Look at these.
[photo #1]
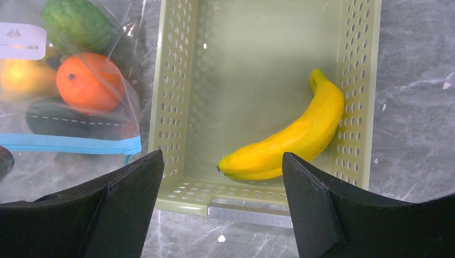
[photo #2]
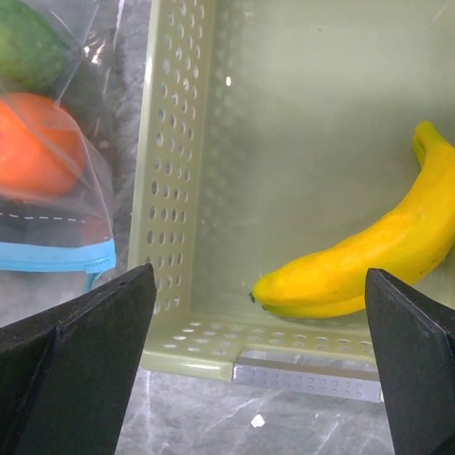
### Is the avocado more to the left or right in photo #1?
left

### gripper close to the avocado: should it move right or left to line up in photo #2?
left

